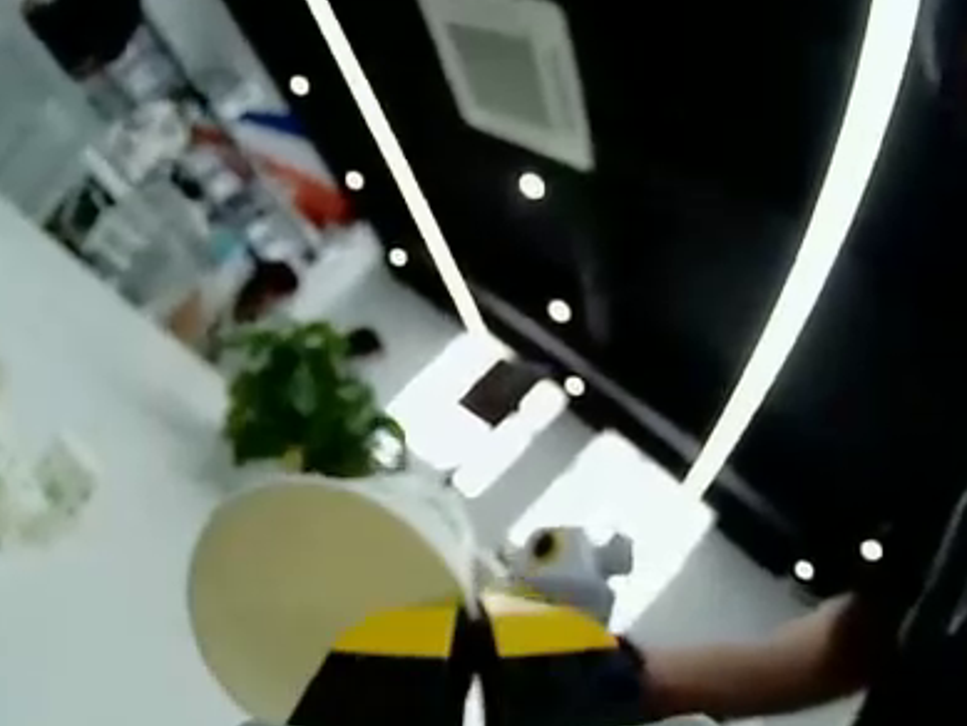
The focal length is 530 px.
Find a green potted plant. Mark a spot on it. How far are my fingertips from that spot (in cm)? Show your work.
Where the fingertips would meet: pixel (452, 577), depth ≈ 12.4 cm
Green potted plant: pixel (307, 399), depth ≈ 74.3 cm
Forward = object depth - fingertip depth = 74.3 - 12.4 = 61.9 cm
Right of the fingertips ≈ -22.2 cm
Down from the fingertips ≈ -1.3 cm
Straight-line distance = √(forward² + right² + down²) = √(61.9² + (-22.2)² + (-1.3)²) = 65.8 cm
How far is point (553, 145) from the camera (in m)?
2.459
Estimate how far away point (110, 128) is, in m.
3.446
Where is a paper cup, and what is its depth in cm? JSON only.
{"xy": [316, 580], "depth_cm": 10.7}
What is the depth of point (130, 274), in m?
2.336
